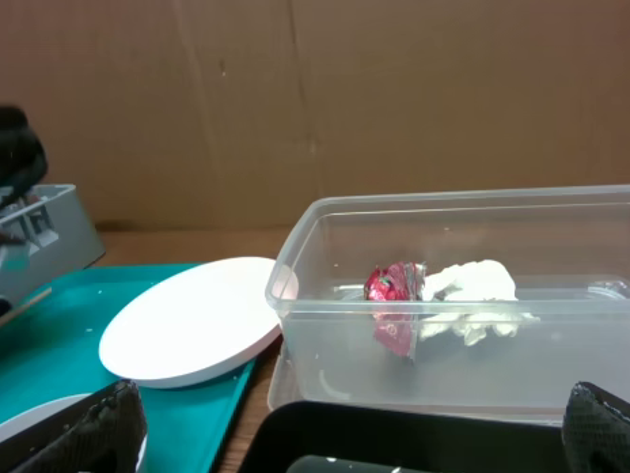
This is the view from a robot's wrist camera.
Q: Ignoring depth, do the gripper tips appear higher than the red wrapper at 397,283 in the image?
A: no
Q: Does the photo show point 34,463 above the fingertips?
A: no
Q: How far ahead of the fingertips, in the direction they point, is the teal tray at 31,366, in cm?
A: about 25.0 cm
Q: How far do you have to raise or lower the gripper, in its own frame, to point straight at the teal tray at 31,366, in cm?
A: down by 20.4 cm
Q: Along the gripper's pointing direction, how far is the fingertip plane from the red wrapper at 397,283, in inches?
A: about 11.1 in
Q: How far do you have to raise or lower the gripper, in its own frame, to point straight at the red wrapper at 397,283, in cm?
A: down by 13.1 cm
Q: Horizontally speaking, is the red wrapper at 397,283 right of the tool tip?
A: yes
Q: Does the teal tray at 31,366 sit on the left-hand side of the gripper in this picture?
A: yes
